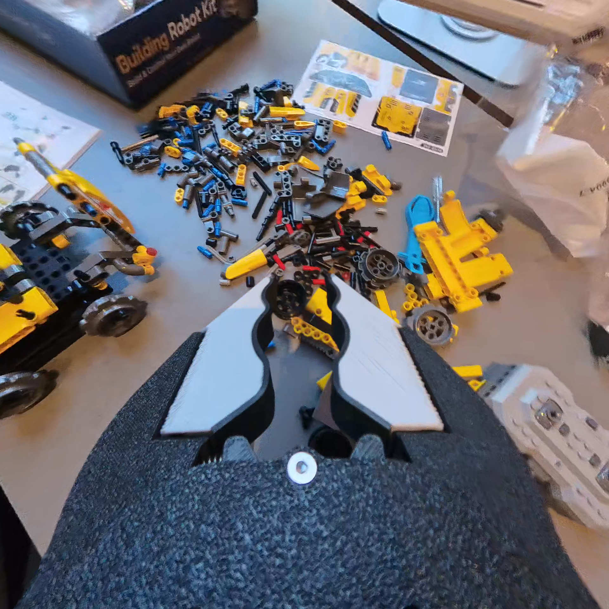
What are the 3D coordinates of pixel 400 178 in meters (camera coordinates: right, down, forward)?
(0.103, -0.136, 0.275)

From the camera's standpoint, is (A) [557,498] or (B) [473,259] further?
(B) [473,259]

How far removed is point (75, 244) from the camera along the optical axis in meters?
0.231

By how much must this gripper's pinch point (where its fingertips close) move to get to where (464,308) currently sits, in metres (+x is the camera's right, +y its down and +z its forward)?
(0.135, 0.017, 0.062)

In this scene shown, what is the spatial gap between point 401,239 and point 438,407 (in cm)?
21.5

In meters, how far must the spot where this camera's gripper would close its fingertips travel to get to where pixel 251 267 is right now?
0.091

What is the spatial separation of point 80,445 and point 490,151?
483 millimetres

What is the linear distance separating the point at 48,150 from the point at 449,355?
434mm

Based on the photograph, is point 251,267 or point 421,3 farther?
point 421,3

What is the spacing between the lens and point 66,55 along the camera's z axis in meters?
0.261

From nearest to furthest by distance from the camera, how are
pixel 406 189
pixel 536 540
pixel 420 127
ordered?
1. pixel 536 540
2. pixel 406 189
3. pixel 420 127

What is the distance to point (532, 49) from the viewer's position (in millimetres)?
349

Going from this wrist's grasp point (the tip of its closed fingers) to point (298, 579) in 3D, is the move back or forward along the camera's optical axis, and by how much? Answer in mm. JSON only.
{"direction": "back", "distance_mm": 114}

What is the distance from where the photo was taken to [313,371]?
211 millimetres

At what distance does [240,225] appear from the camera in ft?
0.812

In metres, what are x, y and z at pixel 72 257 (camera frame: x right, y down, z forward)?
(-0.186, -0.038, 0.205)

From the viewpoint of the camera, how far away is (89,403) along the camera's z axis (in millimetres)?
194

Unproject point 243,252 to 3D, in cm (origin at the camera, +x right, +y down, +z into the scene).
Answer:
(-5.7, -4.9, 23.9)

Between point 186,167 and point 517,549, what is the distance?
322 mm

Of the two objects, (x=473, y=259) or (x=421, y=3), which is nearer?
(x=473, y=259)

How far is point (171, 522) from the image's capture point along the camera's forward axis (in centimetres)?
4.4

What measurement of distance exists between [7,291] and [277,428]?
0.671 ft

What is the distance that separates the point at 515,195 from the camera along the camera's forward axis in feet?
0.909

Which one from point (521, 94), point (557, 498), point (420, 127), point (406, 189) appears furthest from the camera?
point (521, 94)

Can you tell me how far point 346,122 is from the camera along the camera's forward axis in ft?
0.965

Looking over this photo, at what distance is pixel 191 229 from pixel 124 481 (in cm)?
23.0

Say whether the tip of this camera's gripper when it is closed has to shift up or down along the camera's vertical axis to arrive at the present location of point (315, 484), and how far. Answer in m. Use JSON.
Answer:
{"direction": "down", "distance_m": 0.049}
